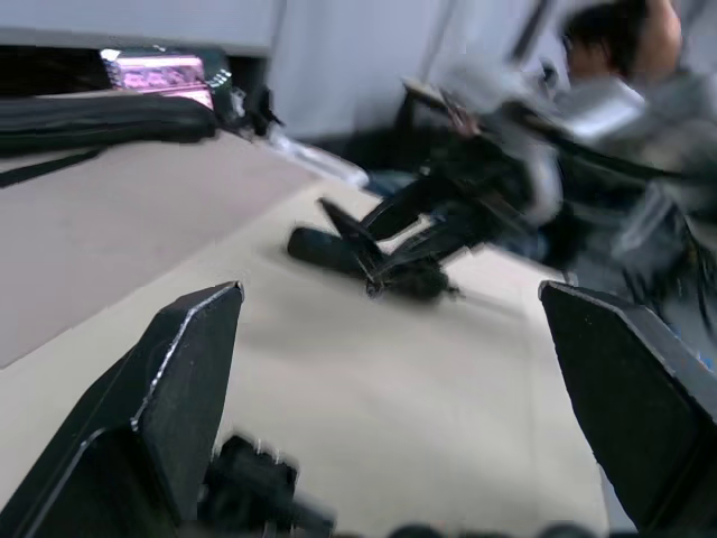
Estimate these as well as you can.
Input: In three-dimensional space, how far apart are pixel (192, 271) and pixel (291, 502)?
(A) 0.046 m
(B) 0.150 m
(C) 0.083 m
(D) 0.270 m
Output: D
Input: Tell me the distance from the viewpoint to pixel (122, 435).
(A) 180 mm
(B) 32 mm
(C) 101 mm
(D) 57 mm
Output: D
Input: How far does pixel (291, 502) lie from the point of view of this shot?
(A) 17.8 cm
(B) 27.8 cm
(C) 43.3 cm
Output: A
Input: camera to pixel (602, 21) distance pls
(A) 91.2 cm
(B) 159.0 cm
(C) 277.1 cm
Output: A
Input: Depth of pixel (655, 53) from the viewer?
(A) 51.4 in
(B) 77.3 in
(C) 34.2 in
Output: C
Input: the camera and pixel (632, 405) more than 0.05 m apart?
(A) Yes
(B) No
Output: A
